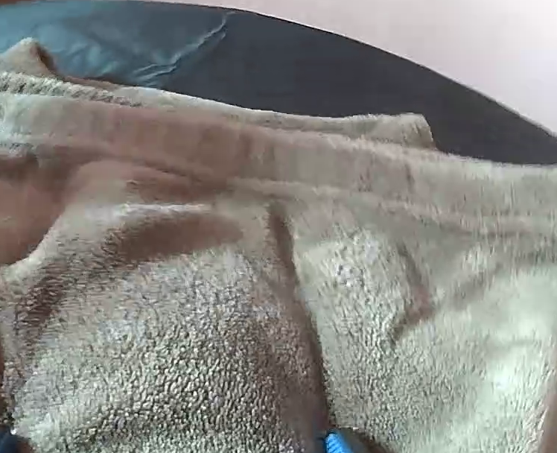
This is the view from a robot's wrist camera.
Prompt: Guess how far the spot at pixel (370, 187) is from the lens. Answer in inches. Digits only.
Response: 7.0

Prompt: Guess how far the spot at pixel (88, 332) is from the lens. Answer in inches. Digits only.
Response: 4.3

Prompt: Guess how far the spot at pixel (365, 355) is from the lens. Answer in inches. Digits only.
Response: 5.0

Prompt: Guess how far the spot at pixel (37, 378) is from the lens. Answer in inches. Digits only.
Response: 3.9

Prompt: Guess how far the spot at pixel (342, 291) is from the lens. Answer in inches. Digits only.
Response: 5.5

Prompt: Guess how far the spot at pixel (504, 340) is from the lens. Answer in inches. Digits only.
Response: 5.1

